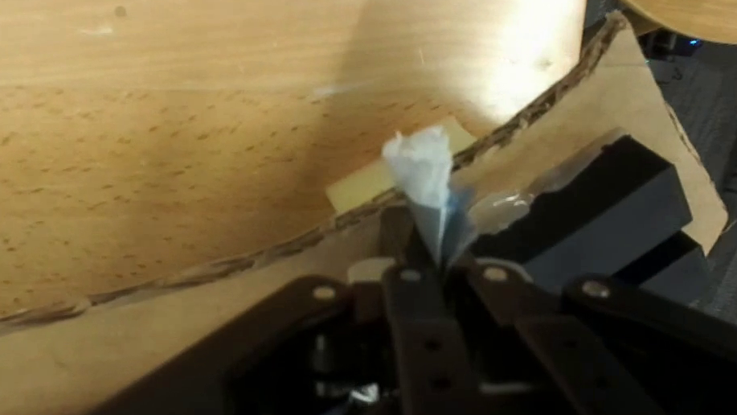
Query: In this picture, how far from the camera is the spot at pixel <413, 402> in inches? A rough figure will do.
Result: 3 inches
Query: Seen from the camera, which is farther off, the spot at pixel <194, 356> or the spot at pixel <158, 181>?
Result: the spot at pixel <158, 181>
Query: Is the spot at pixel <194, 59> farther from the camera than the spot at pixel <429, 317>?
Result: yes
